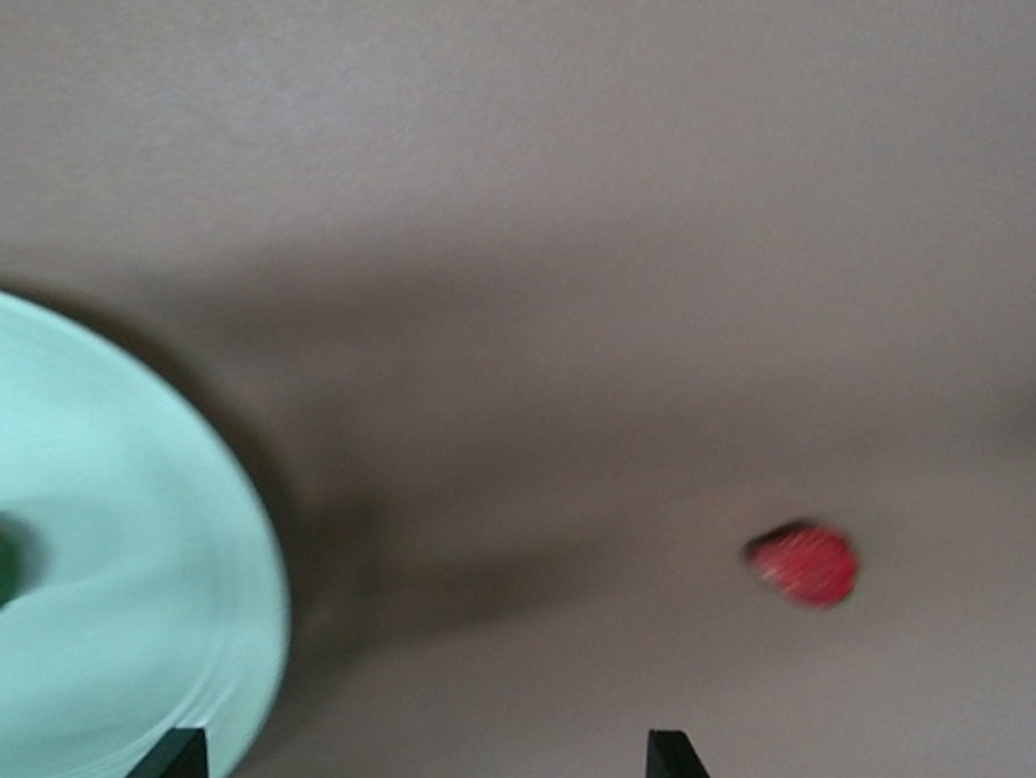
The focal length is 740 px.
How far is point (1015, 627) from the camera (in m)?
0.327
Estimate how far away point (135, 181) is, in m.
0.204
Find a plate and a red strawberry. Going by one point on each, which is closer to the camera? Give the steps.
Plate: at (0, 725), depth ≈ 24.1 cm
Red strawberry: at (809, 560), depth ≈ 27.4 cm
Depths: 24.1 < 27.4
Closer to the camera: plate
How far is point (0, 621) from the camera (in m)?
0.232
